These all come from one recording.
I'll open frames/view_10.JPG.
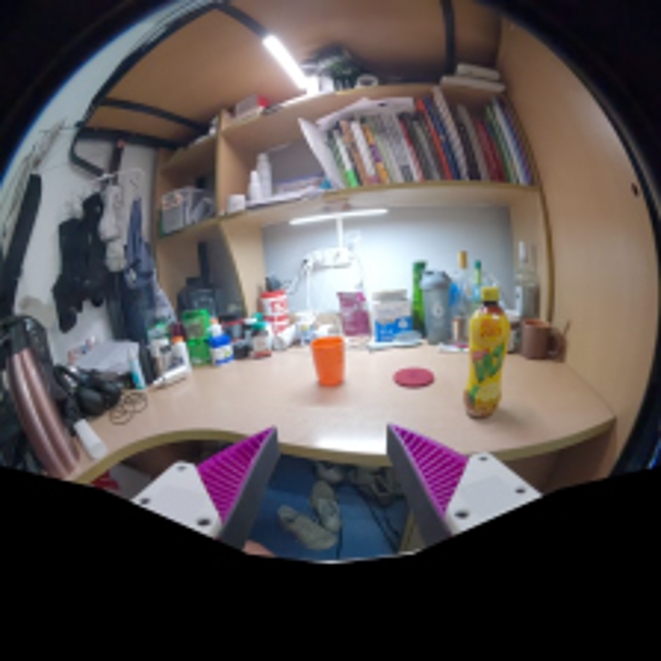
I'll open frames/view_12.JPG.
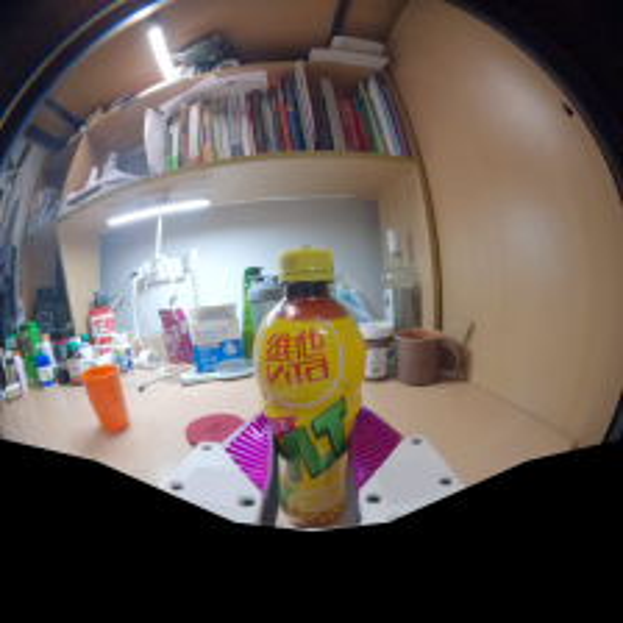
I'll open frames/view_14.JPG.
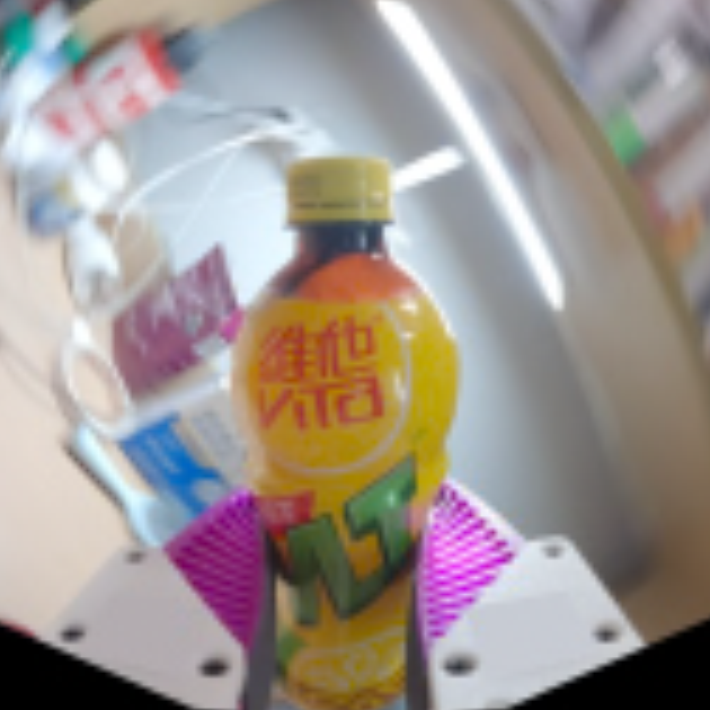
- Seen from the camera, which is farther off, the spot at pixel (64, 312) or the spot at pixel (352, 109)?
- The farther one is the spot at pixel (352, 109).
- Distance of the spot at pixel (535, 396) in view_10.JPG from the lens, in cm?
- About 36.9 cm.
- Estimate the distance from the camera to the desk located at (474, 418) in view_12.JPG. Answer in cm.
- The desk located at (474, 418) in view_12.JPG sits about 26.1 cm away.
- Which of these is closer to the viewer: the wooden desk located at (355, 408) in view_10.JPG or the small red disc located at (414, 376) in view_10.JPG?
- The wooden desk.
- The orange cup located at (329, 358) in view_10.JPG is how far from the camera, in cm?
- Roughly 54.2 cm.
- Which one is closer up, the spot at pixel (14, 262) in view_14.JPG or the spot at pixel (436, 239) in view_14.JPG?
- Looks like the spot at pixel (14, 262) in view_14.JPG.
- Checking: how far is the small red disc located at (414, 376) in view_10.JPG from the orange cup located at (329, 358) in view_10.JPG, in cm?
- The distance is about 19.5 cm.
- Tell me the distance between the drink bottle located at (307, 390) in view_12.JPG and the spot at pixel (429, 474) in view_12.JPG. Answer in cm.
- Around 6.0 cm.
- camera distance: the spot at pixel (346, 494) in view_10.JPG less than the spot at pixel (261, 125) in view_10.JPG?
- no
